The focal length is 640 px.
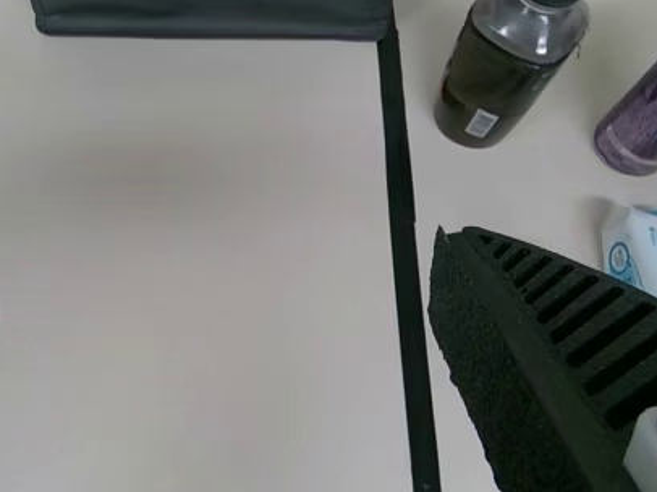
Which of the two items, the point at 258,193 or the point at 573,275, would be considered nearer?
the point at 573,275

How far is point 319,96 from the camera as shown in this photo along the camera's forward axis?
515mm

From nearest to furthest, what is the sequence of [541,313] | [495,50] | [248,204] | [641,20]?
[541,313] < [495,50] < [248,204] < [641,20]

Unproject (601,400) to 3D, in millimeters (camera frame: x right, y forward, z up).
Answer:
(31, 76, -17)

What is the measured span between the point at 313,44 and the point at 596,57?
0.24 m

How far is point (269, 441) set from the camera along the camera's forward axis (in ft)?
1.36

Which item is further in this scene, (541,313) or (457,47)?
(457,47)

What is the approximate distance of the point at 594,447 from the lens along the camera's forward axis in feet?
0.23

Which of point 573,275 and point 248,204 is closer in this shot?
point 573,275

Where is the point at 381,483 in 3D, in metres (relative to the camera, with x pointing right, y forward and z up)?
(0.032, 0.414, -0.149)

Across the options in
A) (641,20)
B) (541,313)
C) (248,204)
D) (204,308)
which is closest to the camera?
(541,313)

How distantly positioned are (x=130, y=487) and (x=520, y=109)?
364mm

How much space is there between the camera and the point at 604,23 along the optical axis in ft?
1.88

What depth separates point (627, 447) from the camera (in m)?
0.07

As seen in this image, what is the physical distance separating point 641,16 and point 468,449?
1.346ft

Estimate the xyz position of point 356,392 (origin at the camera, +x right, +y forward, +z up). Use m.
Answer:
(0.018, 0.433, -0.097)

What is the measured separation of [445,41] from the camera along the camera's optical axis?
1.799 feet

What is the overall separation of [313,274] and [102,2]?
0.28 m

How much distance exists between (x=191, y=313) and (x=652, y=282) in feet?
0.99

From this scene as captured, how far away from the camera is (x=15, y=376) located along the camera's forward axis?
41.2cm

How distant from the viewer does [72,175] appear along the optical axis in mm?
468

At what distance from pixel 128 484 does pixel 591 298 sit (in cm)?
37.4

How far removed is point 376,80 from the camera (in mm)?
526
